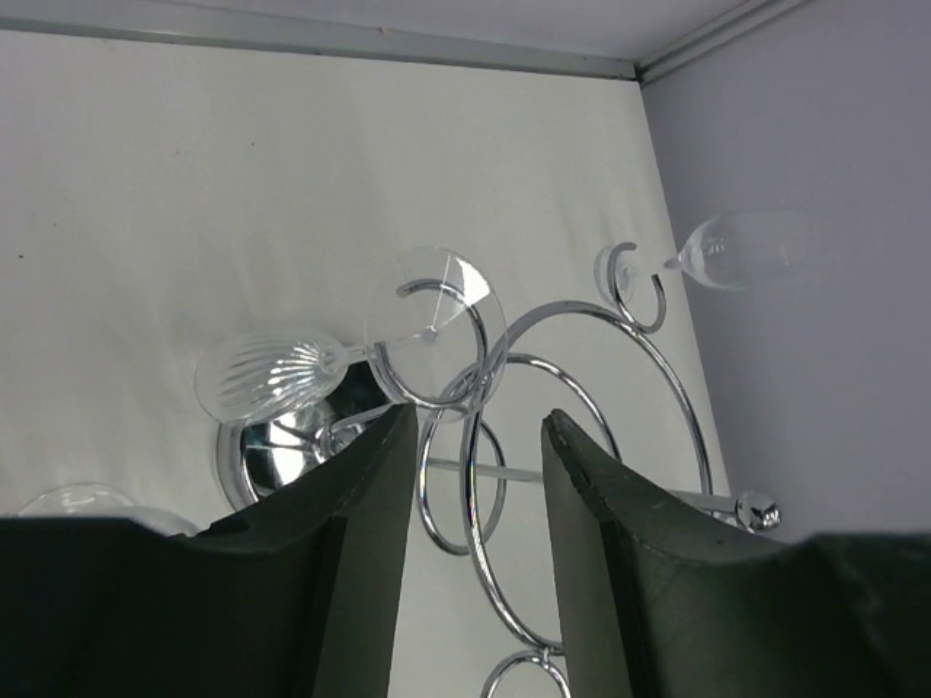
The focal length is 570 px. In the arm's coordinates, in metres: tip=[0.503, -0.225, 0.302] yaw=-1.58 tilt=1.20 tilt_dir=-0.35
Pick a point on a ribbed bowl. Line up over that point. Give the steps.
Ribbed bowl: at (269, 377)
Spot straight below the gripper: (199, 448)
Offset right in the image ≈ 0.037 m
Offset up in the image ≈ 0.047 m
Image right, in the arm's axes = (cos(yaw), sin(yaw)) = (cos(-1.58), sin(-1.58)) = (-0.009, -1.000)
Image up, in the arm's axes = (-sin(yaw), cos(yaw)) = (1.000, -0.009)
Move = offset right × image right + offset up × image up = 0.037 × (-0.009, -1.000) + 0.047 × (1.000, -0.009) = (0.047, -0.037) m
New position = tip + move = (0.503, -0.225) + (0.047, -0.037) = (0.550, -0.262) m
Length of the move = √(0.047² + (-0.037)²) = 0.060 m
Lined up before moving (within 0.02 m)? 0.060 ≥ 0.02, so no
